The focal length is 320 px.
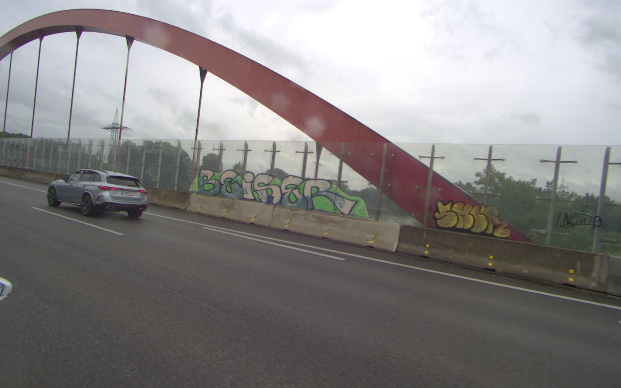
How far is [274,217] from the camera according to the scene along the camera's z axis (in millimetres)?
14848

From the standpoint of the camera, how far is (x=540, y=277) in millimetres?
9416

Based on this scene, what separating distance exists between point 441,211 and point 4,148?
50.0 metres

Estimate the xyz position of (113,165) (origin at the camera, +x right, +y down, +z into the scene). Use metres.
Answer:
(-15.46, -2.77, 24.80)

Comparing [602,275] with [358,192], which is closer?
[602,275]

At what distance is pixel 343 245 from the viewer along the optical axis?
12.3 meters

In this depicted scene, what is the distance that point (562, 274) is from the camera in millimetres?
9251

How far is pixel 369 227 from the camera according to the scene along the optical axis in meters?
12.4

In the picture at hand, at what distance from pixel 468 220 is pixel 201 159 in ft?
48.1

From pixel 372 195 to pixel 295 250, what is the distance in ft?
17.4

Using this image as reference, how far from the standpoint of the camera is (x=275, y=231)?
14152 mm

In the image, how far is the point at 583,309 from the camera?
6.82 metres

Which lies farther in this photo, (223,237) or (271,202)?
(271,202)

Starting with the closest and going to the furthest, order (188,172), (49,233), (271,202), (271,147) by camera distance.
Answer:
(49,233) < (271,202) < (271,147) < (188,172)

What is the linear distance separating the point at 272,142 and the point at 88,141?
19.5 metres

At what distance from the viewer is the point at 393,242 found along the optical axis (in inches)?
468

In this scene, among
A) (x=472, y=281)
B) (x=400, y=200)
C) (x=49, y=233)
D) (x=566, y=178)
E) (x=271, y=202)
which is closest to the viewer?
(x=49, y=233)

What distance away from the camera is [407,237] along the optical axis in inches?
459

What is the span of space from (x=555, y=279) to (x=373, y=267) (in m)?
5.48

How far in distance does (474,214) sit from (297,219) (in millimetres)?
7064

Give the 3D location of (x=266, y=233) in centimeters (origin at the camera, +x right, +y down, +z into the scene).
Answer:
(-190, 122, 1321)

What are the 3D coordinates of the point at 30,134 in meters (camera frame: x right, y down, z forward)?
(-32.92, -7.74, 37.31)

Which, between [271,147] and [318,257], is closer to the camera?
[318,257]
